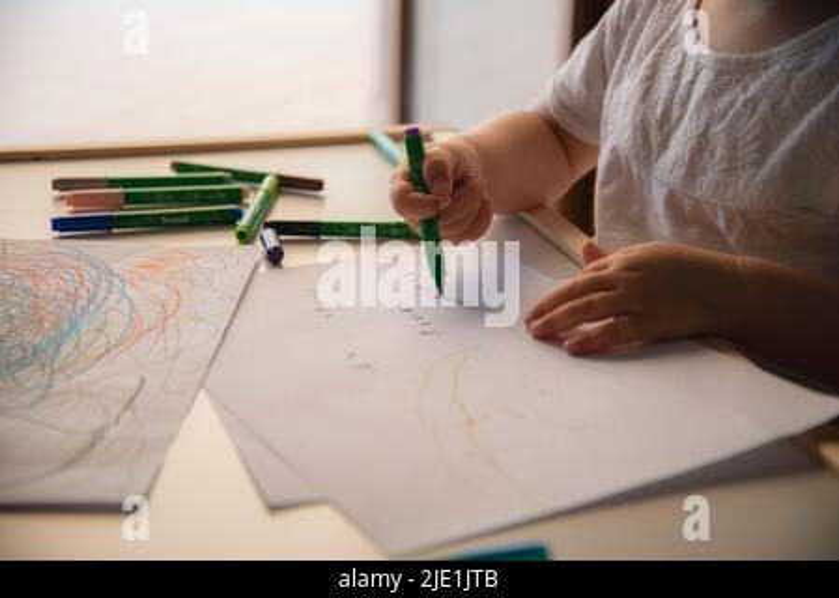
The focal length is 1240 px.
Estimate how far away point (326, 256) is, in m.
0.813
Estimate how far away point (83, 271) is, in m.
0.771
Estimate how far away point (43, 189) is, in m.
0.939
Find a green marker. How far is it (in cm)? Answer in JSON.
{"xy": [146, 219], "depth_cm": 86.4}
